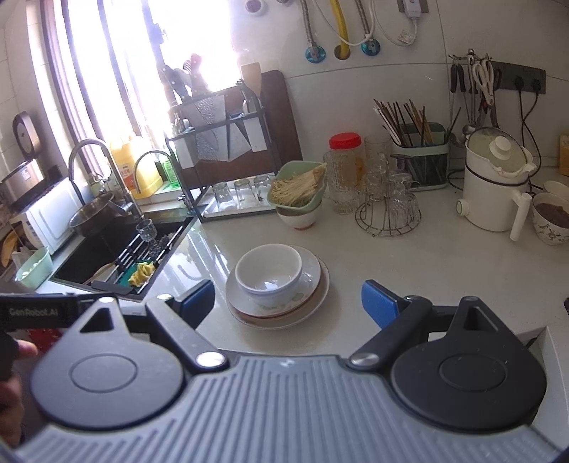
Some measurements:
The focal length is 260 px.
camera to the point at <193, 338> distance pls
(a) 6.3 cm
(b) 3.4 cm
(a) 6.3 cm
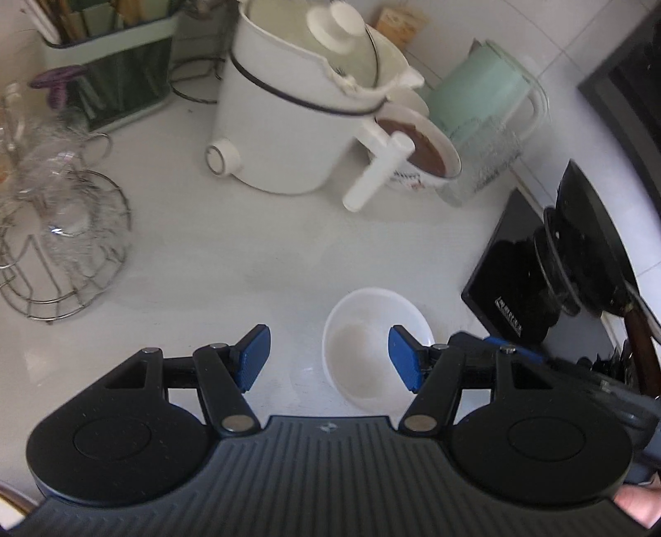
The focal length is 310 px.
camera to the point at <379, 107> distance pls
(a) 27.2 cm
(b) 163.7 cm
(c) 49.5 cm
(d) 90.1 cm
(a) 27.2 cm
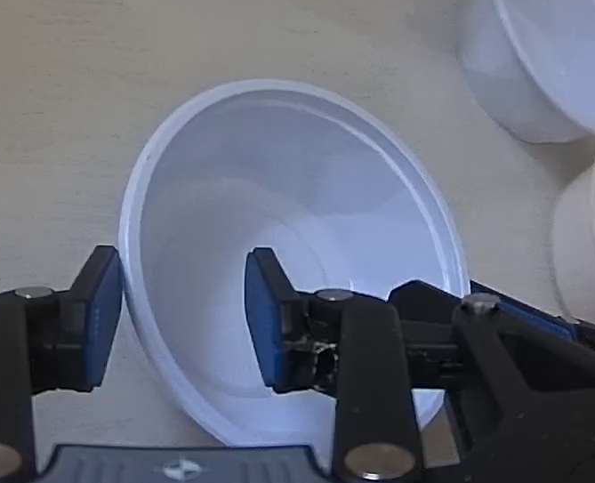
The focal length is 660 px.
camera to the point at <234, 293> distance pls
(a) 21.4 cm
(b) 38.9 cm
(a) 21.4 cm
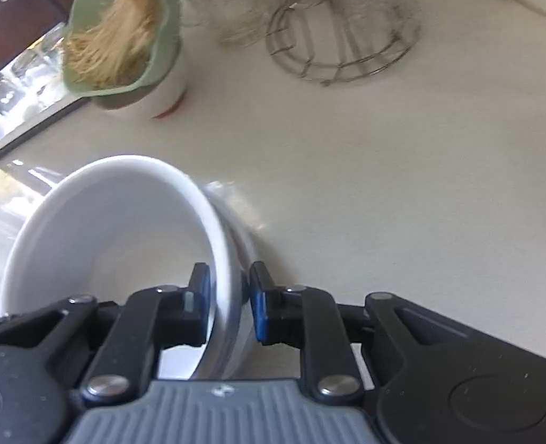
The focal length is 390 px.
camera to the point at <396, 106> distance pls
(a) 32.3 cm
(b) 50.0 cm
(a) 32.3 cm
